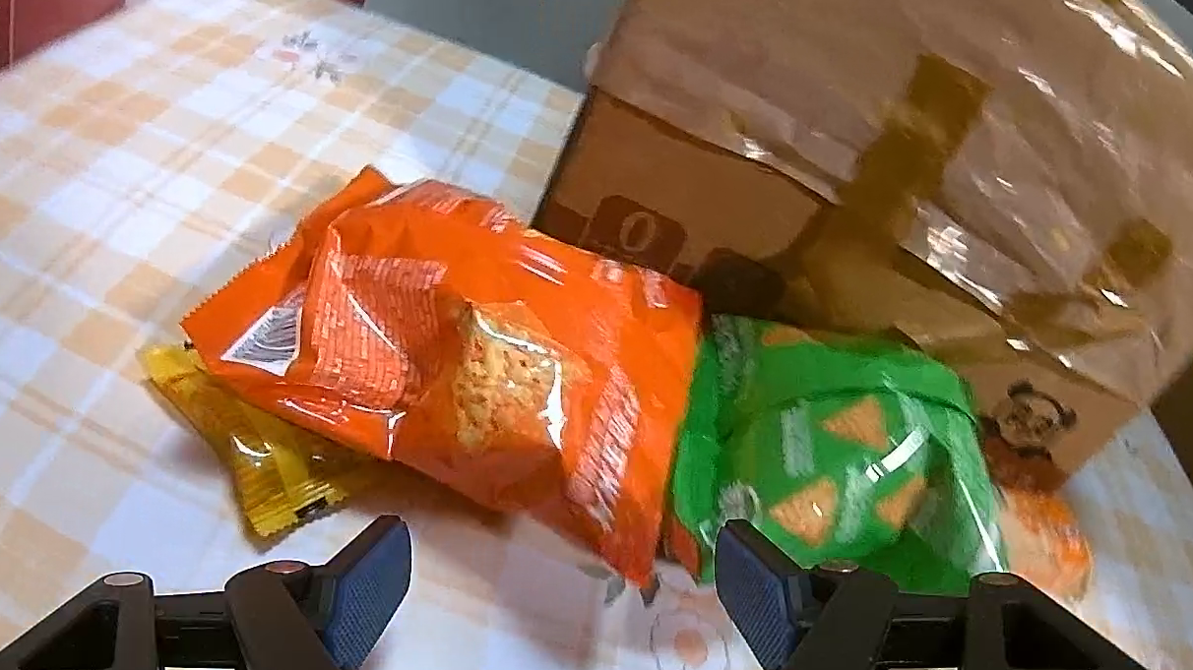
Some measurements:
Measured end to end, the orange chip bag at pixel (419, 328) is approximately 128mm.
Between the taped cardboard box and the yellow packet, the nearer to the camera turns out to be the yellow packet.
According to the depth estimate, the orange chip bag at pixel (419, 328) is 191mm from the camera.
